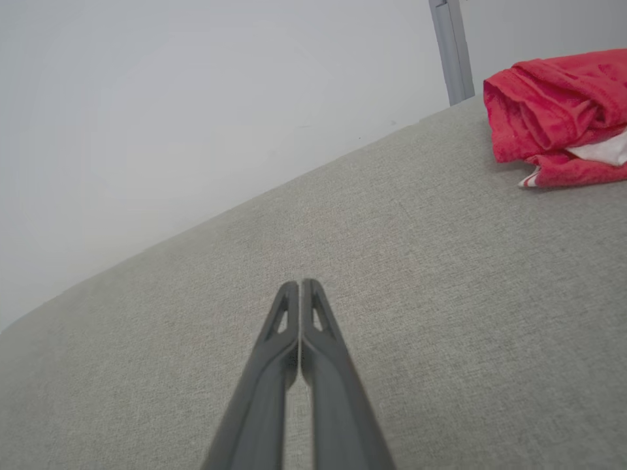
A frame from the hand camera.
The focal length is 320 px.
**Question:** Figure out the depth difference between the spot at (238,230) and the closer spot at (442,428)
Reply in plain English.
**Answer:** The spot at (238,230) is more remote from the camera than the spot at (442,428) by 8.9 inches.

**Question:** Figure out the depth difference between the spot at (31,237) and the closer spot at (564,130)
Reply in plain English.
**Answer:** The spot at (31,237) is more remote from the camera than the spot at (564,130) by 16.9 inches.

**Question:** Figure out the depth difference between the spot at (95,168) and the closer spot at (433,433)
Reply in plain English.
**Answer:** The spot at (95,168) is more remote from the camera than the spot at (433,433) by 17.2 inches.

